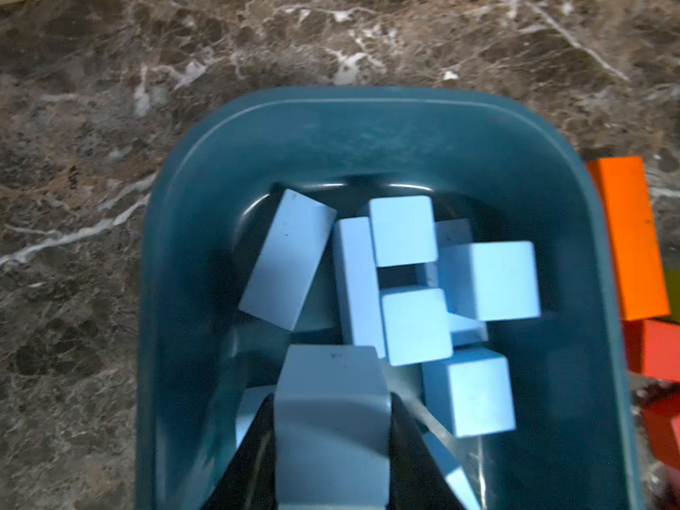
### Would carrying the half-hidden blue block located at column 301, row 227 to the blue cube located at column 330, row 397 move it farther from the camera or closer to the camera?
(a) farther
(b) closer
(b) closer

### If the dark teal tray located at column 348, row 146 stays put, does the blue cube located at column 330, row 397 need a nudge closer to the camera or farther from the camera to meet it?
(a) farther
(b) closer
(a) farther

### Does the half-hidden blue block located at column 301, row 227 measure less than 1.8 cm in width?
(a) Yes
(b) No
(b) No

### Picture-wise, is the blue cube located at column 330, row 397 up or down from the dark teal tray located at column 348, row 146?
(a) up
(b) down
(b) down

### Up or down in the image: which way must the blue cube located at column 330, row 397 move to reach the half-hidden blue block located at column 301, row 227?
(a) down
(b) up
(b) up

